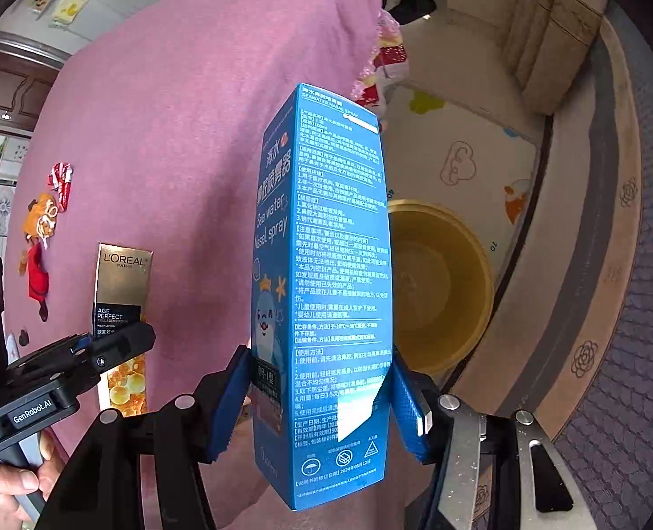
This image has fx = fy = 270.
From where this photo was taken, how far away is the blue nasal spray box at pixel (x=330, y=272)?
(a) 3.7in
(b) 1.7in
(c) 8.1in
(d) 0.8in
a
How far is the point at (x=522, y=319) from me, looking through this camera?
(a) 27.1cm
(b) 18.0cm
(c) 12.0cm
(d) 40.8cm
d
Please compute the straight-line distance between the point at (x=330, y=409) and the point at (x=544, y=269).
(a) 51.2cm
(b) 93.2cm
a
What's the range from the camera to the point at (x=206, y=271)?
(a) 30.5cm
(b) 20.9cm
a
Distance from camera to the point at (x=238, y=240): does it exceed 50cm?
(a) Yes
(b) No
b
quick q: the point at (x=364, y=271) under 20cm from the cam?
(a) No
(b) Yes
b
